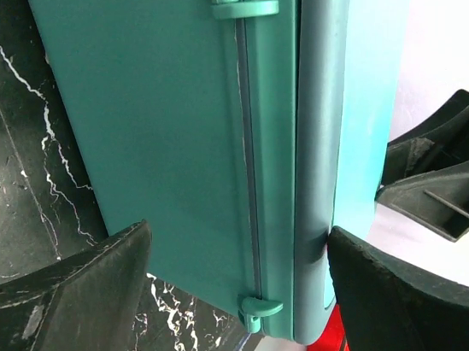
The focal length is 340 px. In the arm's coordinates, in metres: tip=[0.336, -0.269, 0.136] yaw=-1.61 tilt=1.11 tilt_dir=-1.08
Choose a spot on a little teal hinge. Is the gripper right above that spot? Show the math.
Little teal hinge: pixel (253, 308)
Spot straight below the gripper: (236, 231)
Gap right in the image: about -0.003 m
Gap up in the image: about -0.037 m
Image right, in the arm's axes = (cos(yaw), sin(yaw)) = (cos(-1.61), sin(-1.61)) = (-0.039, -0.999)
Image up, in the arm's axes = (-sin(yaw), cos(yaw)) = (0.999, -0.039)
Move = gap right * image right + gap up * image up = -0.003 * (-0.039, -0.999) + (-0.037) * (0.999, -0.039) = (-0.037, 0.004) m
Goal = tip + move = (0.336, -0.269) + (-0.037, 0.004) = (0.299, -0.265) m
Length of the move = sqrt((-0.037)^2 + 0.004^2) = 0.037 m
Lined up (within 0.02 m)? 0.037 >= 0.02, so no
